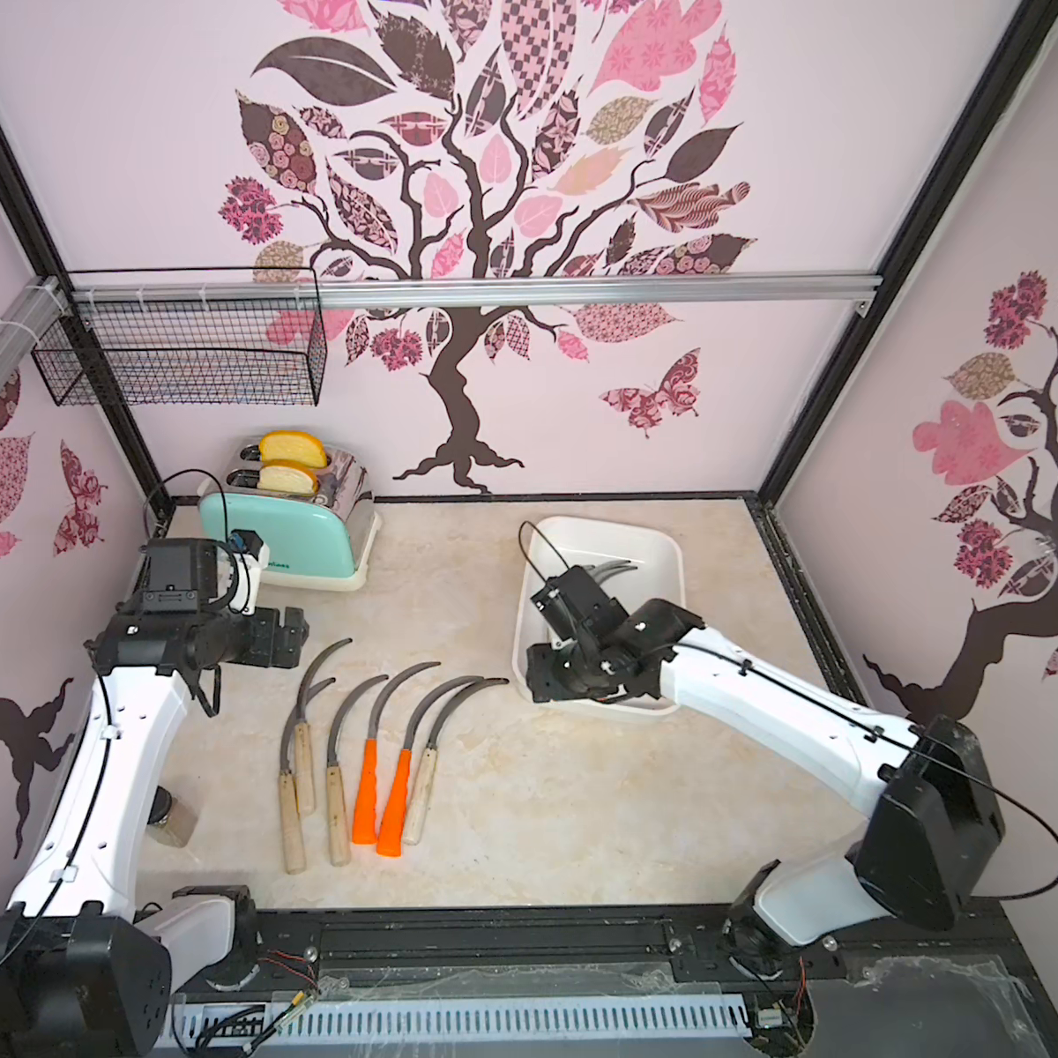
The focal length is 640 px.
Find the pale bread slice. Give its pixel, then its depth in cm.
(285, 477), 99.7 cm
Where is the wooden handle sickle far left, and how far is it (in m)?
(294, 836), 0.831 m
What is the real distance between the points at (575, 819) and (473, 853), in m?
0.146
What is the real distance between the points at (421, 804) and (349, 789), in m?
0.106
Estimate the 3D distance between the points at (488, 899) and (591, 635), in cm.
40.2
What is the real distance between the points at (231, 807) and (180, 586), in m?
0.434
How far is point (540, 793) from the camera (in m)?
0.878
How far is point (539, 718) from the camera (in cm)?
95.0
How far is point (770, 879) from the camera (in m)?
0.650
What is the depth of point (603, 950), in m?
0.769
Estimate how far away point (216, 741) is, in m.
0.927
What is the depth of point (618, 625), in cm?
61.2
